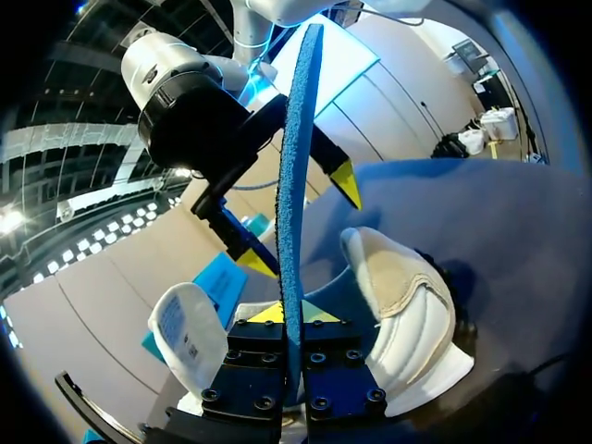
[request] Say the depth of the surface at (213, 189).
(1) 164 mm
(2) 116 mm
(3) 231 mm
[reply] (1) 164 mm
[request] Give me the difference in range between the surface at (184, 265) and the surface at (414, 228), the first being farther.
(1) 1943 mm
(2) 1056 mm
[reply] (1) 1943 mm
[request] Who's farther from the camera here, the surface at (291, 176) or the surface at (274, 159)?
(1) the surface at (274, 159)
(2) the surface at (291, 176)
[reply] (1) the surface at (274, 159)
[request] The surface at (377, 211) closer than 800 mm to the lens?
(1) No
(2) Yes
[reply] (2) Yes
[request] Less than 500 mm from the camera: is that where the surface at (423, 252) is?
(1) Yes
(2) No
[reply] (1) Yes
[request] How much is the distance from the surface at (423, 252) to the surface at (291, 176)?
(1) 320 mm
(2) 200 mm
[reply] (2) 200 mm
